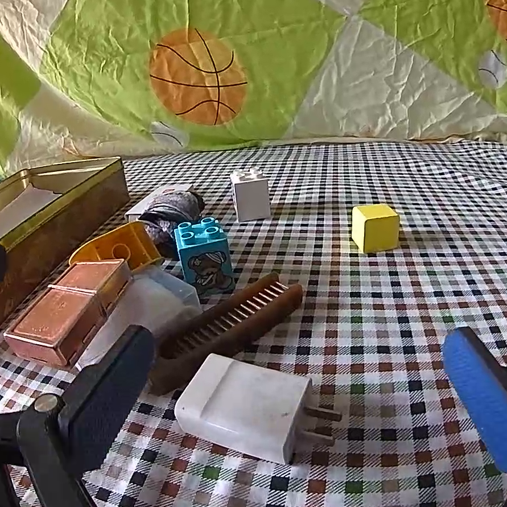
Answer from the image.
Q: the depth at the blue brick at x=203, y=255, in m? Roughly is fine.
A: 0.21
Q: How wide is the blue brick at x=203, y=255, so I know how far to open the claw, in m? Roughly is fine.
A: 0.03
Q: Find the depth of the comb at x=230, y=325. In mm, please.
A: 176
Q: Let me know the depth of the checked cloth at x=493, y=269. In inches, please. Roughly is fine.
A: 9
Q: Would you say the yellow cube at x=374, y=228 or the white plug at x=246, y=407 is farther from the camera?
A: yellow cube
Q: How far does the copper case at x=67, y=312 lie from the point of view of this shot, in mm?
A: 134
